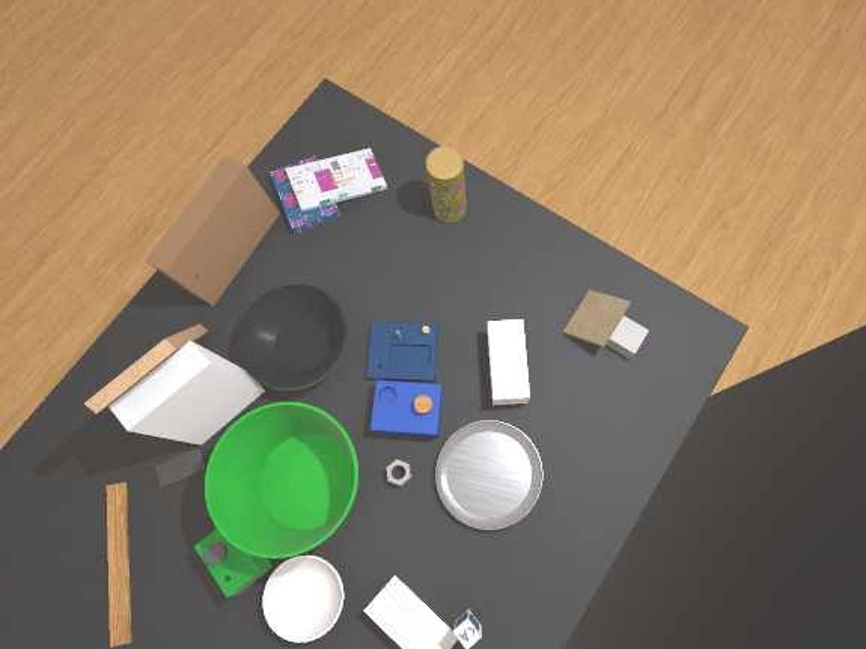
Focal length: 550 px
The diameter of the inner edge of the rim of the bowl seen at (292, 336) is 160 millimeters.
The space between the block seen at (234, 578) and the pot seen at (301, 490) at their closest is 25 millimeters.
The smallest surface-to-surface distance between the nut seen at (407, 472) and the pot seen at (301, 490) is 39 millimeters.
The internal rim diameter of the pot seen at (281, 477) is 183 millimeters.
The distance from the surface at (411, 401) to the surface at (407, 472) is 100 millimeters.
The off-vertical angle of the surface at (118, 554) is 89 deg.
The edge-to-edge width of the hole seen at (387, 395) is 26 millimeters.
